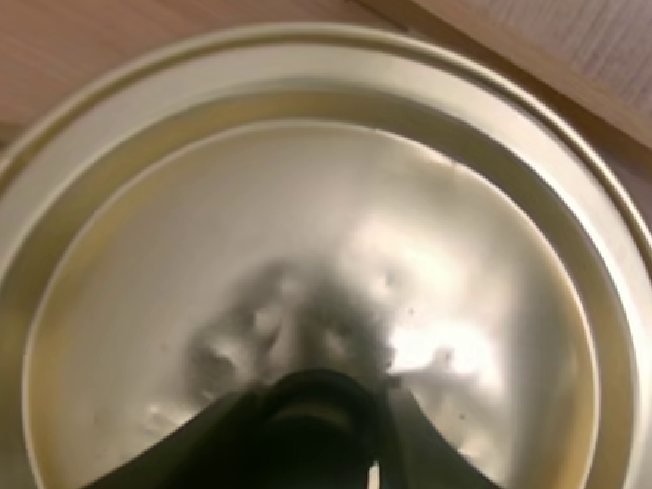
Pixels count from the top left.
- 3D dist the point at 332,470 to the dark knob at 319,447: 0.2 inches.
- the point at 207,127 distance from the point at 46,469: 3.6 inches.
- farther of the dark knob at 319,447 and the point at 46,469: The point at 46,469.
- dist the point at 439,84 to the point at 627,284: 2.4 inches.
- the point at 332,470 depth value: 4.4 inches.
